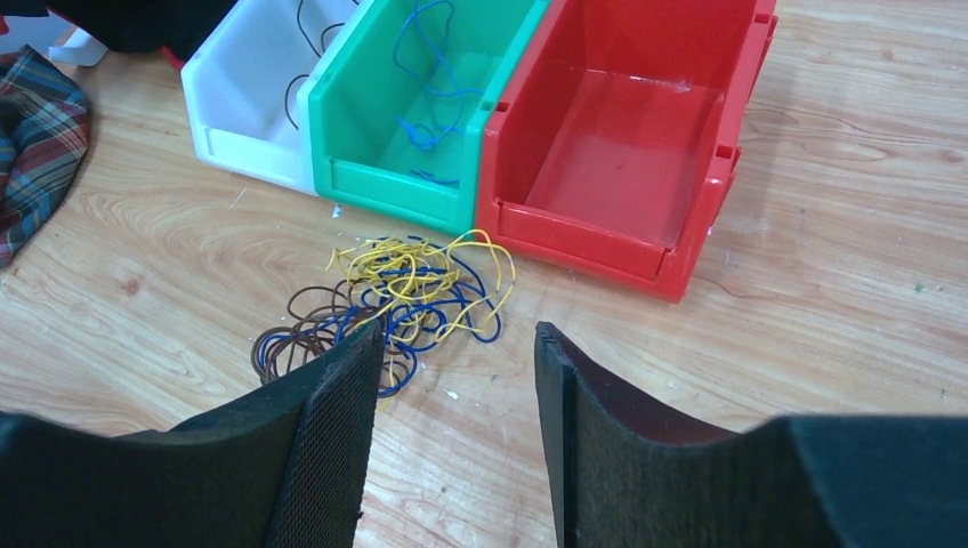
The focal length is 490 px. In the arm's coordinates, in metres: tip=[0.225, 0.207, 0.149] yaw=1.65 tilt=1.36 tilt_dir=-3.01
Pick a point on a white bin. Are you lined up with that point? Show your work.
White bin: pixel (253, 54)
Where the gripper would land if it went straight down: (524, 422)
Offset right in the image ≈ -0.195 m
Offset up in the image ≈ 0.277 m
Image right, in the arm's axes = (cos(yaw), sin(yaw)) = (cos(1.65), sin(1.65)) = (-0.079, 0.997)
Image up, in the arm's axes = (-sin(yaw), cos(yaw)) = (-0.997, -0.079)
Move = offset right × image right + offset up × image up = -0.195 × (-0.079, 0.997) + 0.277 × (-0.997, -0.079) = (-0.261, -0.216) m
New position = tip + move = (0.225, 0.207) + (-0.261, -0.216) = (-0.036, -0.009) m
Distance to move = √((-0.261)² + (-0.216)²) = 0.339 m
Lined up (within 0.02 m)? 0.339 ≥ 0.02, so no
